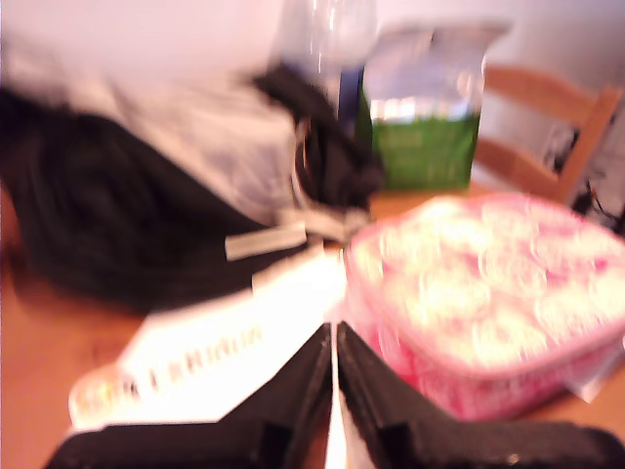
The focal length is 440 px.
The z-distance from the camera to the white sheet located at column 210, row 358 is 41.8 cm.
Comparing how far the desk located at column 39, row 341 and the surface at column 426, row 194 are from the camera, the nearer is the desk located at column 39, row 341.
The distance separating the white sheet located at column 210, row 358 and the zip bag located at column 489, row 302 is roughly 25.5 cm.
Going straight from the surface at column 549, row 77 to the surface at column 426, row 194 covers 27.0 cm.
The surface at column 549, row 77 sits 70.6 cm from the camera.
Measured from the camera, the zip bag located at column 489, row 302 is 35.8 cm away.
